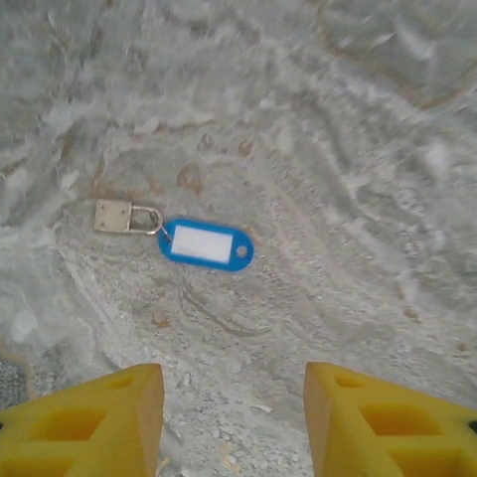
[request] If the image were cropped to keep only x < width / 2, would the small padlock at x=113, y=216 be cut out?
[reply] No.
[request] Which side of the small padlock at x=113, y=216, left or right from the camera's view, can a gripper come in from sideways with no risk of bumping the blue key tag at x=204, y=243?
[reply] Left.
